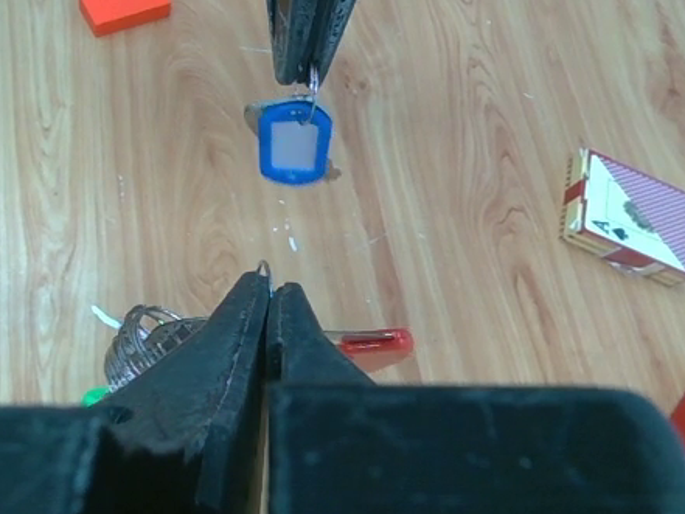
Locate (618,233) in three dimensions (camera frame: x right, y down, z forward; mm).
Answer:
(179, -16, 446)

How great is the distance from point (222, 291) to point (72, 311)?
79 mm

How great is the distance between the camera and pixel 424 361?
394mm

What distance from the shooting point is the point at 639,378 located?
1.447 ft

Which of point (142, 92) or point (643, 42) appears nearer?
point (142, 92)

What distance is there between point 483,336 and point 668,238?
0.153 m

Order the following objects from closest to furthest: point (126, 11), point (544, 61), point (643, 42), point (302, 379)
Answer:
point (302, 379) → point (126, 11) → point (544, 61) → point (643, 42)

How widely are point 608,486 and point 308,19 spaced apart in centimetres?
15.1

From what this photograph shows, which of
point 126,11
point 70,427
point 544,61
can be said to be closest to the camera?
point 70,427

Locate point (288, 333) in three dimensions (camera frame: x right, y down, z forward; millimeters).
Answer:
(-9, 12, 108)

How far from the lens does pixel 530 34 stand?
507 mm

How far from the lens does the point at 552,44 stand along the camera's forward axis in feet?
1.677

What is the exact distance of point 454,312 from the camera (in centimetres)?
41.0

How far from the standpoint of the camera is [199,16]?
0.414 meters

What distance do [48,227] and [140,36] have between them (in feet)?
0.442

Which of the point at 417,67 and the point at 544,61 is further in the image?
the point at 544,61

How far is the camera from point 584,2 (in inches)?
21.24

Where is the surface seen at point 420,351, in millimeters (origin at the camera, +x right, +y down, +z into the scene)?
(44, 54, 395)

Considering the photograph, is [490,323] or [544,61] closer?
[490,323]

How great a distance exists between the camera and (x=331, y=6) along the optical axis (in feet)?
0.528

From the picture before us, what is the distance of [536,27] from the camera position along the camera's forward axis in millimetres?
513

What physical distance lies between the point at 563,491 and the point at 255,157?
1.237ft

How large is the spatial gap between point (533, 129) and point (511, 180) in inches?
1.94
